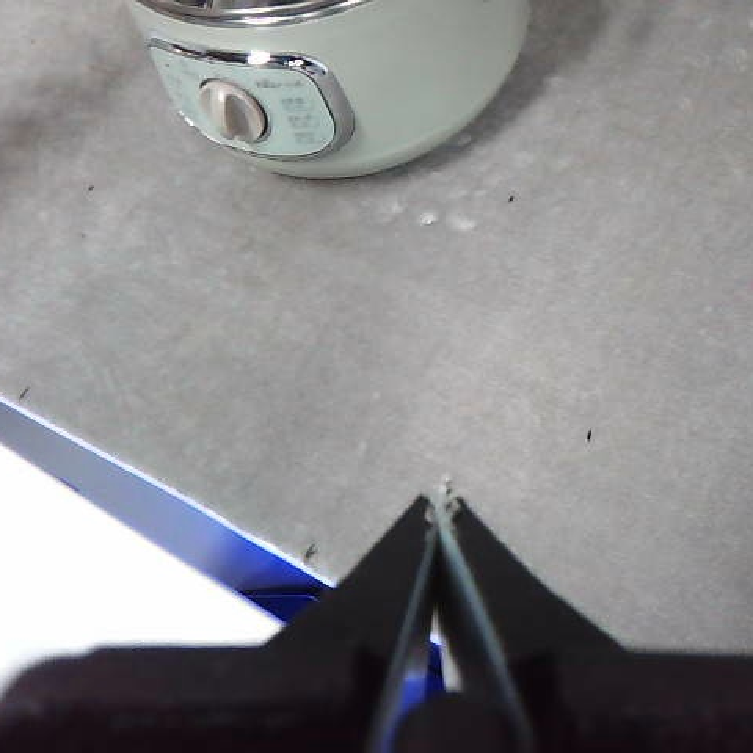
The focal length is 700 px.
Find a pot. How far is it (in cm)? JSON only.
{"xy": [338, 79], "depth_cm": 38.2}
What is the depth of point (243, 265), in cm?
45.5
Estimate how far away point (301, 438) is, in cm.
40.1
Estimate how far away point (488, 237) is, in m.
0.44
